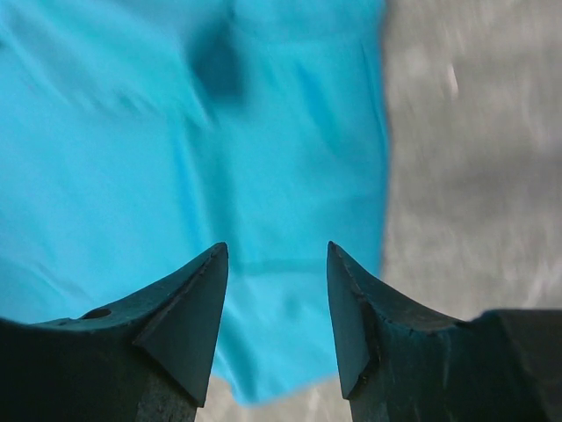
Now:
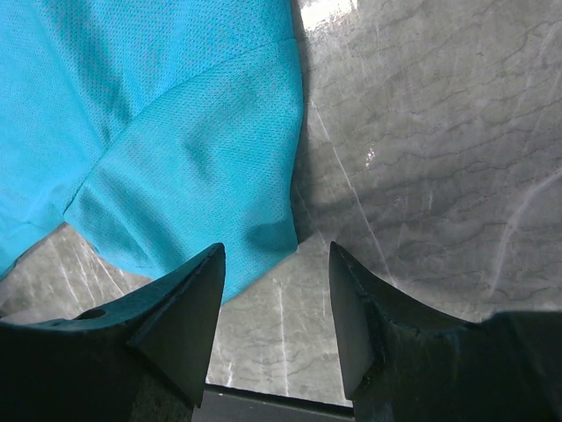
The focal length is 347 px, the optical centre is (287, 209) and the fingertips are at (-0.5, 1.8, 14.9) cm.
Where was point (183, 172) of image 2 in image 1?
[275, 311]
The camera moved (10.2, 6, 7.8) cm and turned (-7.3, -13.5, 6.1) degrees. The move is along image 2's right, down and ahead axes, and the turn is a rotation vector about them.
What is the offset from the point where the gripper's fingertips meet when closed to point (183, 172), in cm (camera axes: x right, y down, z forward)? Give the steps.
Same point in image 1: (275, 311)
Lens distortion: small
Without the rotation = (275, 311) rotated by (7.3, 13.5, -6.1) degrees = (365, 262)
Disparity in x = 365 - 183 = 182 px
Pixels from centre = 365 - 287 = 78 px
Depth = (focal length * move right - pixels from centre * move ahead) / disparity = (347 * 10.2 - 78 * 7.8) / 182 = (3539.4 - 608.4) / 182 = 2931 / 182 = 16.1 cm
Right of the camera = (x - centre x) * depth / focal length = (183 - 287) * 16.1 / 347 = -4.8 cm
Down from the camera = (y - centre y) * depth / focal length = (172 - 209) * 16.1 / 347 = -1.7 cm
Offset = (right, down, depth) - fingertips = (-4.8, -1.7, 16.1) - (-0.5, 1.8, 14.9) = (-4.3, -3.5, 1.2) cm
Would the fingertips close on that exact spot? no
